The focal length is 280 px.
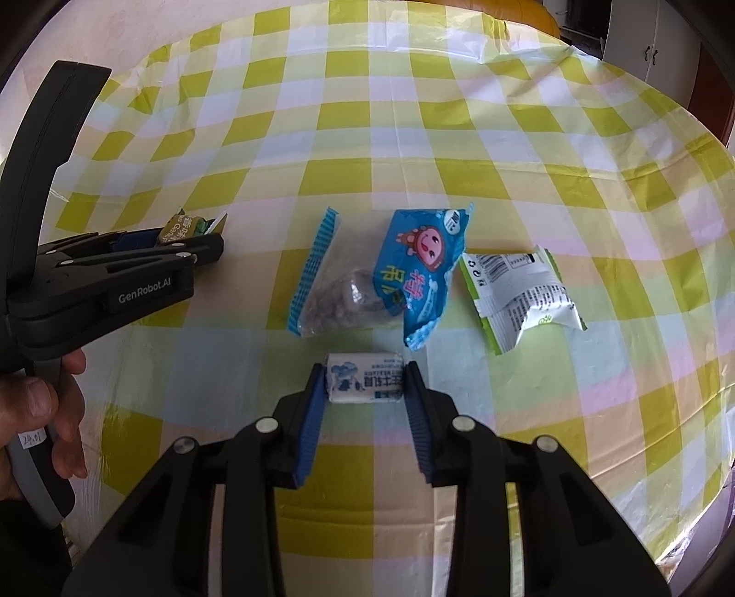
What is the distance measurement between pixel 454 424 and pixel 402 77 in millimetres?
377

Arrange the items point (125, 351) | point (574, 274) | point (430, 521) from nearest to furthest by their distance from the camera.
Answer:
point (430, 521) → point (125, 351) → point (574, 274)

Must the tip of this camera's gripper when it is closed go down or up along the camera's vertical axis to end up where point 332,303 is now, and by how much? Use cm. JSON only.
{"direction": "up", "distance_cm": 3.6}

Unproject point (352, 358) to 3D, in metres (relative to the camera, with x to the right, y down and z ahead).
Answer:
(-0.006, 0.024, 0.117)

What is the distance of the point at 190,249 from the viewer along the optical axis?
14.0cm

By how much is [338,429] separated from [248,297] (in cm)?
9.0

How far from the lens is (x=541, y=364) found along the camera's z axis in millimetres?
127

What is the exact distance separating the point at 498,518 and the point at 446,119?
0.33 metres

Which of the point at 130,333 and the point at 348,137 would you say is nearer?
the point at 130,333

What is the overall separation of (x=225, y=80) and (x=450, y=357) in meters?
0.43

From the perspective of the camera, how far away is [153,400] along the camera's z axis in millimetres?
120

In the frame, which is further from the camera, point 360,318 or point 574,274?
point 574,274

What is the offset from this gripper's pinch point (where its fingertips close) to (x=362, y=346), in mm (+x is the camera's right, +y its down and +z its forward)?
(-3, -15, 8)

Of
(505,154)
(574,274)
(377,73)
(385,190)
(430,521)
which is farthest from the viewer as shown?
(377,73)

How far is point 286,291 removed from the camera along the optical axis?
15.5 cm

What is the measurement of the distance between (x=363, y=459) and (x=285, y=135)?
29.3 cm

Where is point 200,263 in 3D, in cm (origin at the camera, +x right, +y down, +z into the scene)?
(-10.0, -2.3, 14.9)

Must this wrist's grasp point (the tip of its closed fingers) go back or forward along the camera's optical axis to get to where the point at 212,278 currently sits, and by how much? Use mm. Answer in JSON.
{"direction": "forward", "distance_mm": 33}

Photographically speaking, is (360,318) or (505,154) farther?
(505,154)

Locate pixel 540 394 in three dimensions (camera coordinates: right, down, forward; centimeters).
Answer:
(8.9, 4.7, 11.9)

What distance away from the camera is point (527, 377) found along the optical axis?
0.12 metres

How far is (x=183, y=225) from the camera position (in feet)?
0.53

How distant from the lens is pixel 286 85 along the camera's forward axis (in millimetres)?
274

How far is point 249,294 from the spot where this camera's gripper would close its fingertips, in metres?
0.08

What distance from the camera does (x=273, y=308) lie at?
15.0cm

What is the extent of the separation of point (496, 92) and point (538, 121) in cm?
6.4

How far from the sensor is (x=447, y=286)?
112mm
